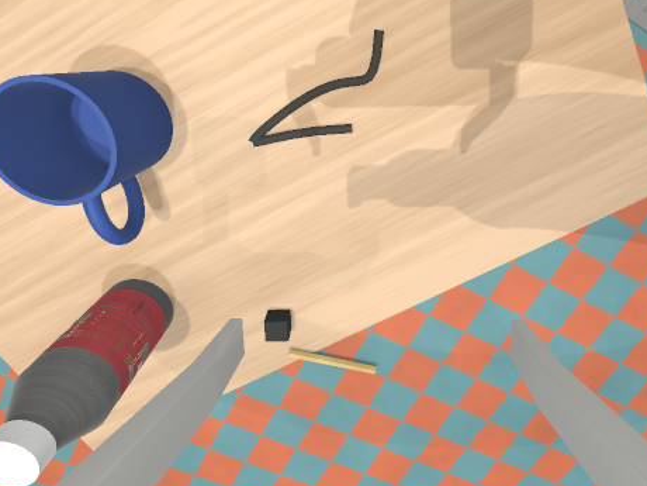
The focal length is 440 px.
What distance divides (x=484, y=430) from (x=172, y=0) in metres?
0.423

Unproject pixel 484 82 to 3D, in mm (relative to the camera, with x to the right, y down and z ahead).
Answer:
(110, -109, 278)

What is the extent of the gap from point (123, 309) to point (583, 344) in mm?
361

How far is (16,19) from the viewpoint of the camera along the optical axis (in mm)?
285

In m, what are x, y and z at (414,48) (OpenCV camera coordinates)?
(0.061, -0.128, 0.273)

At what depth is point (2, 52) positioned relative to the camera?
0.965ft

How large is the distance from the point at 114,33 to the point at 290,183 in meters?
0.146

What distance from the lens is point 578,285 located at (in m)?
0.335

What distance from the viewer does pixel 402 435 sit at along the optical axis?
407 millimetres

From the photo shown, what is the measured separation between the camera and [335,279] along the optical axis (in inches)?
13.59

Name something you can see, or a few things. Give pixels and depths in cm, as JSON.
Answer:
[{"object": "mug", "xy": [75, 142], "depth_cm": 30.6}, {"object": "block", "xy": [277, 324], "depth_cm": 34.3}, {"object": "bottle", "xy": [75, 382], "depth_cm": 26.4}]

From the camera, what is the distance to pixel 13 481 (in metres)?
0.243

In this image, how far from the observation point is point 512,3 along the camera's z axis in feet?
0.843

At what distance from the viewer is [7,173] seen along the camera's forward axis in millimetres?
248

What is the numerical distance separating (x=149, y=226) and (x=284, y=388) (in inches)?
6.90
